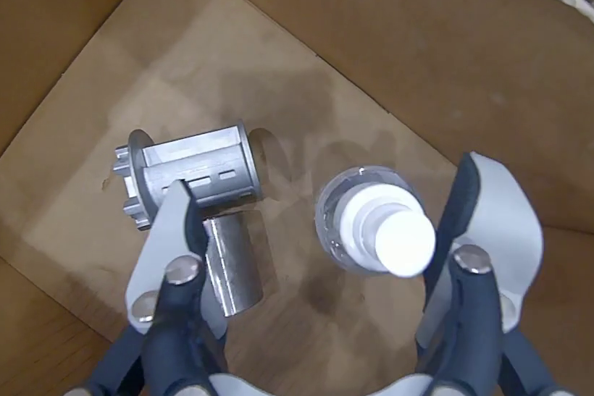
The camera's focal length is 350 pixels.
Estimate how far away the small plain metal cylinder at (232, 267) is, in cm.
17.9
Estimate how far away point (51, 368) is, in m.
0.166
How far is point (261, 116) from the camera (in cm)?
21.7
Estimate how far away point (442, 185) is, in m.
0.219
